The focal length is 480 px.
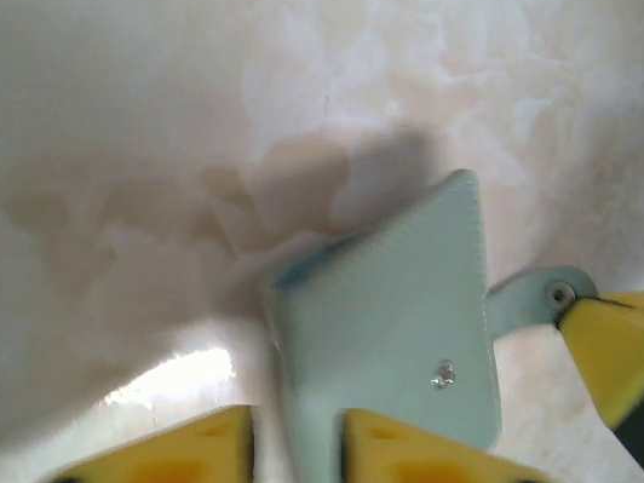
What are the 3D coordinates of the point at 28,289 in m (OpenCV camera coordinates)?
(-0.054, 0.009, 0.084)

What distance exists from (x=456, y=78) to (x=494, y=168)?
0.116 feet

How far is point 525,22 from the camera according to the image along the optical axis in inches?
5.95

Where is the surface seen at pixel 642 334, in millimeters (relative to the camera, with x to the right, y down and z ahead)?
(97, 28, 148)

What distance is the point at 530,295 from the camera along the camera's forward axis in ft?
0.600

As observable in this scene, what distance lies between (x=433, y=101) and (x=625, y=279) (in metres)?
0.173

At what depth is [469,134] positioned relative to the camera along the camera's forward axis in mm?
147

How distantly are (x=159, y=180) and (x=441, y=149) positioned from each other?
0.274ft

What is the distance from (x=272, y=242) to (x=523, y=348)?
135 mm

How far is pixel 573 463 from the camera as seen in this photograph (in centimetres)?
26.3

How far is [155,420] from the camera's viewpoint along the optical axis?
10.5 centimetres

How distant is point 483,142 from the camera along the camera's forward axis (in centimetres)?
15.3

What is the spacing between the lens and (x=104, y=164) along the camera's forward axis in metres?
0.087

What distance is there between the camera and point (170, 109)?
0.092 meters

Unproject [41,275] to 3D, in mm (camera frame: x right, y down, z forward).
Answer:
(-52, 6, 84)

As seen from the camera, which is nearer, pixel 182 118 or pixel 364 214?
pixel 182 118

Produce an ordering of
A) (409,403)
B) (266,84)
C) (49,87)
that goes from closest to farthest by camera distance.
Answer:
(49,87) < (266,84) < (409,403)

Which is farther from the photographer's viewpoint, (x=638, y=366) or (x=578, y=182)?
(x=578, y=182)

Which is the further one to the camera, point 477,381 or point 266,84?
point 477,381

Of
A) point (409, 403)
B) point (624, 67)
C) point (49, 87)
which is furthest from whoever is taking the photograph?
point (624, 67)

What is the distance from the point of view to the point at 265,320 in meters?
0.117

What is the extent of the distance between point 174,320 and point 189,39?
0.190ft

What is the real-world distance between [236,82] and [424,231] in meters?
0.055
